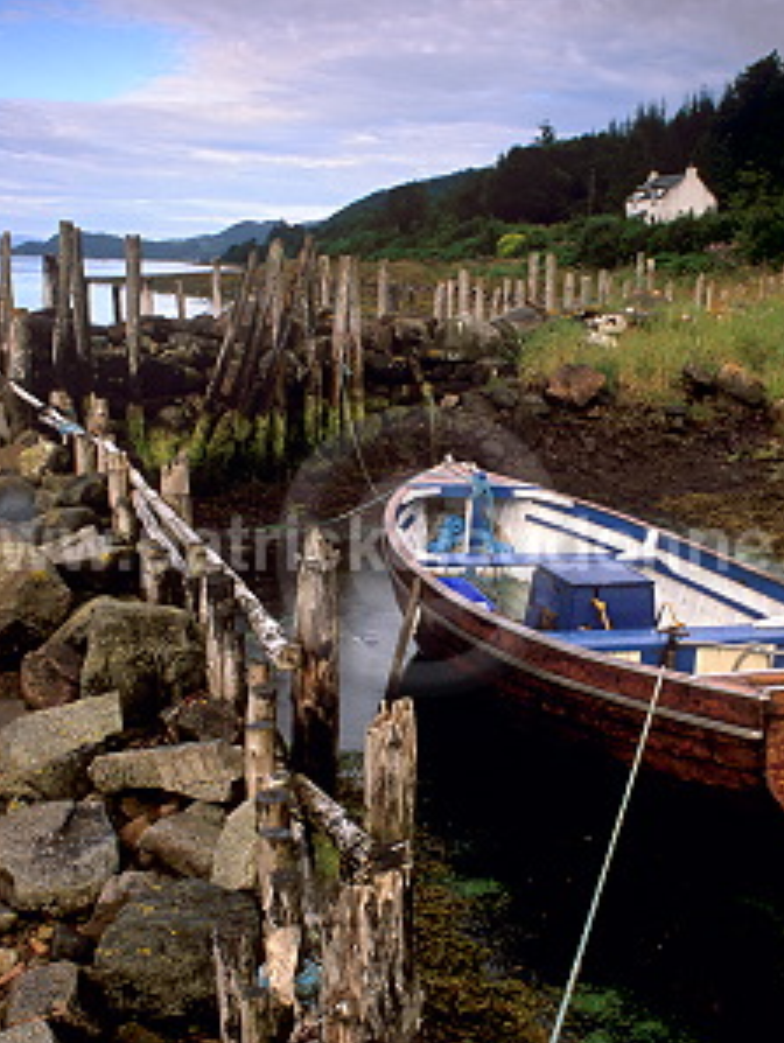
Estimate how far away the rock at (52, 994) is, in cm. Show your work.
Edges: (5, 1019), (98, 1020)
Actual size ~ 35.8 cm
Size in pixels = sqrt((98 - 5)**2 + (1020 - 1019)**2) = 93 px
Focal length ~ 1080 px
Distance = focal length * actual size / size in pixels = 1080 * 35.8 / 93 = 415.7 cm
